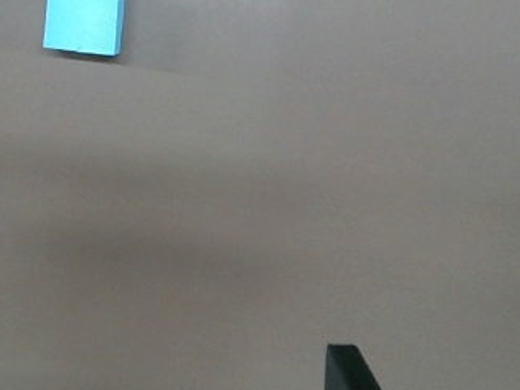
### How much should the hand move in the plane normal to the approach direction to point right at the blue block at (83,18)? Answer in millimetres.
left by 80, up by 122

